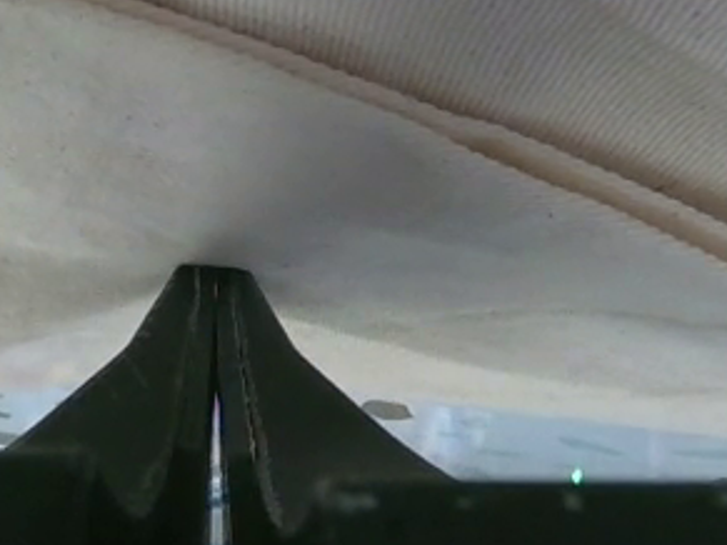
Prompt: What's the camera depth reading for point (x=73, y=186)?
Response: 4.2 inches

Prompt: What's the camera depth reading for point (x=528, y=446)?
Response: 9.9 inches

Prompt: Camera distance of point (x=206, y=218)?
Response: 4.5 inches

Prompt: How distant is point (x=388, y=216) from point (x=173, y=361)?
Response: 1.1 inches

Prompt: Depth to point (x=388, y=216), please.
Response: 4.3 inches

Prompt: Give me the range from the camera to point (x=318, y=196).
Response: 4.2 inches

